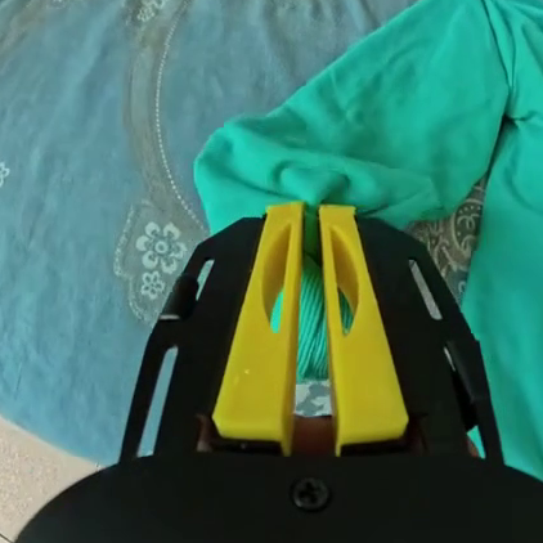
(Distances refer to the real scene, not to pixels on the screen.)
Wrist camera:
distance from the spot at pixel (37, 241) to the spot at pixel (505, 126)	20.9 in.
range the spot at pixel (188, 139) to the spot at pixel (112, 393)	10.0 in.
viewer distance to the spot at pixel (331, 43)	14.2 in.
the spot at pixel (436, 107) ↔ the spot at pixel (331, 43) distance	5.7 in.
